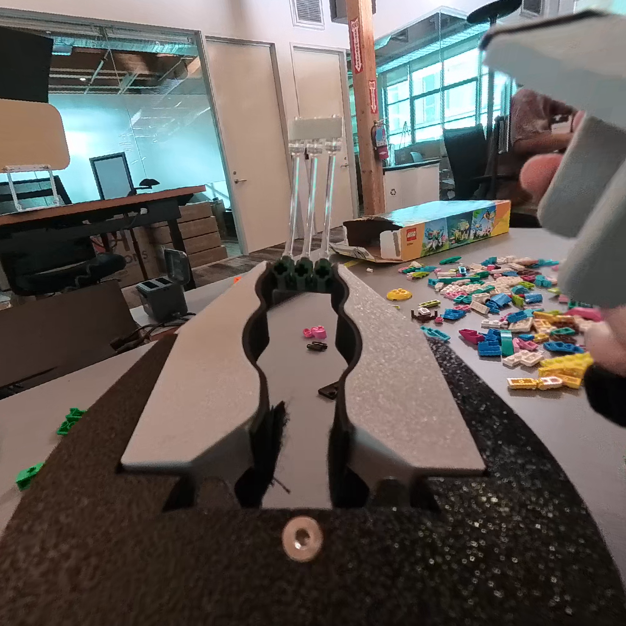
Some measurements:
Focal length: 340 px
i need the depth for the white brick @ (317, 128)
(in cm)
13.7 cm.

Let me know the depth of the point at (182, 429). (in cm)
6.9 cm.

Between the point at (71, 417) and the white brick @ (317, 128), what's the distance in cm?
28.8 cm.

